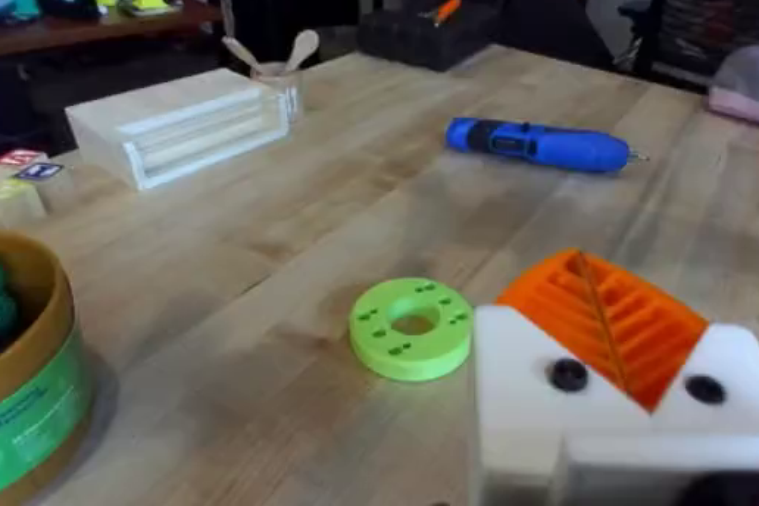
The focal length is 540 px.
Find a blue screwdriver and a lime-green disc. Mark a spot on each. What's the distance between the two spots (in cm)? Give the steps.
Blue screwdriver: pixel (578, 150), depth ≈ 60.3 cm
Lime-green disc: pixel (412, 315), depth ≈ 40.5 cm
Offset across the image ≈ 23.7 cm
Depth offset = 60.3 - 40.5 = 19.8 cm
Total distance = √(offset across the image² + depth offset²) = √(23.7² + 19.8²) = 30.9 cm
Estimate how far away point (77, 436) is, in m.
0.302
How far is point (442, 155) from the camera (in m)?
0.637
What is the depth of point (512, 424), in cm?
10.3
